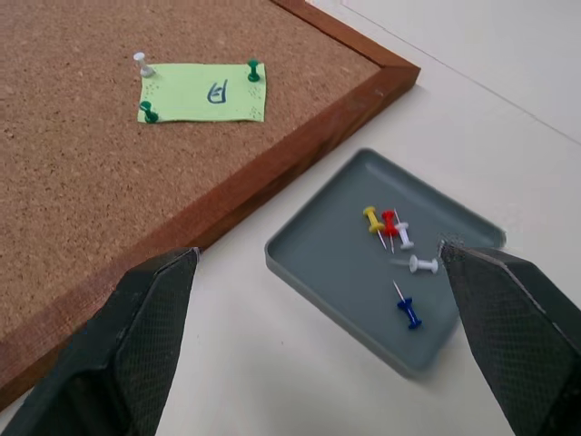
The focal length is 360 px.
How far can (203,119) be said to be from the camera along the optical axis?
0.208 metres

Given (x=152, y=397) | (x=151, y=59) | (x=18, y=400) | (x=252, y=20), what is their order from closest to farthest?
1. (x=152, y=397)
2. (x=18, y=400)
3. (x=151, y=59)
4. (x=252, y=20)

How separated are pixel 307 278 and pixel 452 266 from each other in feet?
0.275

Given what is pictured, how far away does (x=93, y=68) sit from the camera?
0.227 m

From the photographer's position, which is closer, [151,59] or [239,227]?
[239,227]

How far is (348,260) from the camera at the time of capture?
0.179 meters

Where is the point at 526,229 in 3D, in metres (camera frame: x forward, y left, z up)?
(0.198, -0.134, -0.006)

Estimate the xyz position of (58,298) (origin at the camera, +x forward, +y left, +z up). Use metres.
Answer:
(0.152, 0.097, -0.034)

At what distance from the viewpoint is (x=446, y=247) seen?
0.102 m

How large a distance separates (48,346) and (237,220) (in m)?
0.096

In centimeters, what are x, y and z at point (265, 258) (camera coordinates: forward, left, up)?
(17.8, 1.0, -2.0)

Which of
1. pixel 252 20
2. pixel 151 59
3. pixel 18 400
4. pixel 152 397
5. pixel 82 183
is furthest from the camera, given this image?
pixel 252 20

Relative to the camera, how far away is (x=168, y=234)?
168 mm

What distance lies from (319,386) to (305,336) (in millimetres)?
21

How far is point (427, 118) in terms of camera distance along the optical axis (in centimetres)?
23.5

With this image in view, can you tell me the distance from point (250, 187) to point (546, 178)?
181 mm

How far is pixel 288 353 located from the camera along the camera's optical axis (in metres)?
0.157

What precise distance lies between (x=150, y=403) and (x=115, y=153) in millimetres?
159

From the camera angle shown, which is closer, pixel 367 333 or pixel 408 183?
pixel 367 333

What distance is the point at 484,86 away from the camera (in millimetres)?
257

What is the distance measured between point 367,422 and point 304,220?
0.312ft

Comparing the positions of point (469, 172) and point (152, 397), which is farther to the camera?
point (469, 172)

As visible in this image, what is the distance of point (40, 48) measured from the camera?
235 millimetres
